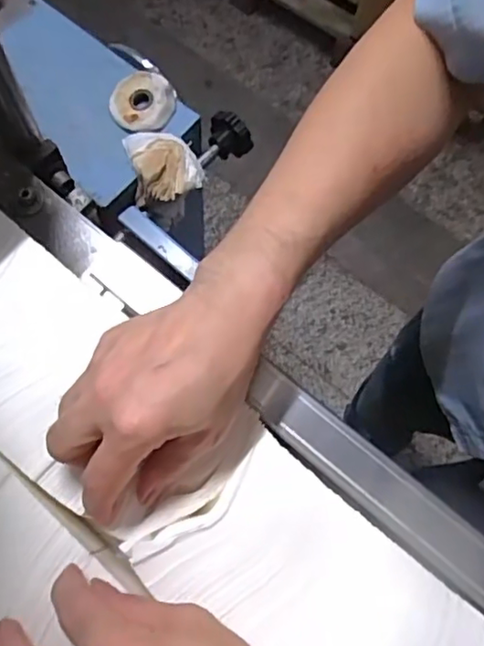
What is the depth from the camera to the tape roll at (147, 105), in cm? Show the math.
Opposite edges: (109, 101), (177, 101)
Physical size across the view ≈ 8.0 cm
Size in pixels = 177 - 109 = 68 px
Focal length ≈ 580 px
Depth = focal length * physical size / size in pixels = 580 * 8.0 / 68 = 68.2 cm
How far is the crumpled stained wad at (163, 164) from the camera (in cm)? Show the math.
Opposite edges: (153, 132), (171, 202)
Physical size across the view ≈ 8.1 cm
Size in pixels = sqrt((171 - 153)^2 + (202 - 132)^2) = 72 px
Depth = focal length * physical size / size in pixels = 580 * 8.1 / 72 = 65.2 cm
